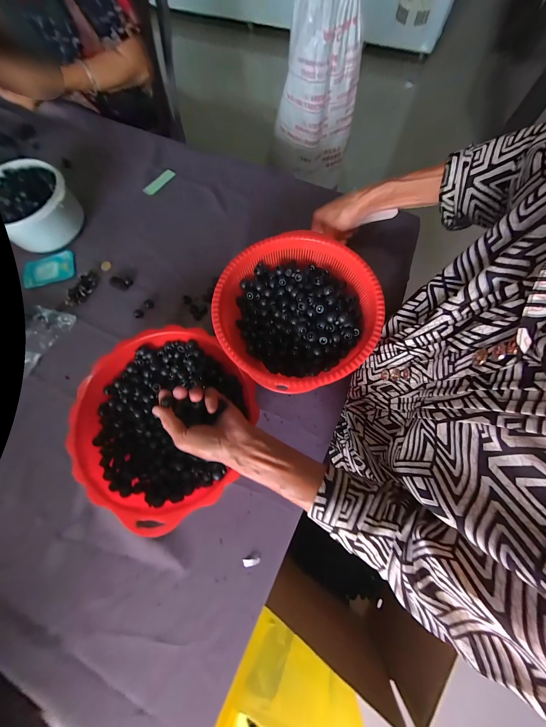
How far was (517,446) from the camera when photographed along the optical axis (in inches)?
6.10

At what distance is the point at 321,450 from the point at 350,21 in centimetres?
90.7

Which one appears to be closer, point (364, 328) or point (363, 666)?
point (364, 328)

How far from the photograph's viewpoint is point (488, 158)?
291 millimetres

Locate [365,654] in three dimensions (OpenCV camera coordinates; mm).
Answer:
(212, 666, 555)

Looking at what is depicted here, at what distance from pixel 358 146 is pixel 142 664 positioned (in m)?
2.378

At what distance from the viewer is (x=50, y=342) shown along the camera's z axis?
16.67 inches

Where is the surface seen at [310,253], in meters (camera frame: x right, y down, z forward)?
(0.061, -0.178, 0.393)

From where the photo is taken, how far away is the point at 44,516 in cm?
35.0

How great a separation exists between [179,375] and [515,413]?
0.373 m

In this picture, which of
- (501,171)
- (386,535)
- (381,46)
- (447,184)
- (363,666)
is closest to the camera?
(386,535)

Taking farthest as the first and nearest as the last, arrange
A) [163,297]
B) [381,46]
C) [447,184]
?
[381,46] > [163,297] > [447,184]

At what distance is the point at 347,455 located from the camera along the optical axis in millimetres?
397

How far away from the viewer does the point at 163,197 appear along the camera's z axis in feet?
1.695

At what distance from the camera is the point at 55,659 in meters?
0.303

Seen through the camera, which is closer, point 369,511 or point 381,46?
point 369,511

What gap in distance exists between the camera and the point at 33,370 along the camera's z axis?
0.410 meters

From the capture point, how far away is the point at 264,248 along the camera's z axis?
37.9 cm

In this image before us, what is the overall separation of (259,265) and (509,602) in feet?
1.375

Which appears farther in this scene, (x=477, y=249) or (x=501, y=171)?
(x=501, y=171)

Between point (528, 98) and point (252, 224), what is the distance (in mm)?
1218

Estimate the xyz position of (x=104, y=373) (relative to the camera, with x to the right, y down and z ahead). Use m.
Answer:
(-0.245, 0.015, 0.353)

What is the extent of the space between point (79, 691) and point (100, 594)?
0.306 feet
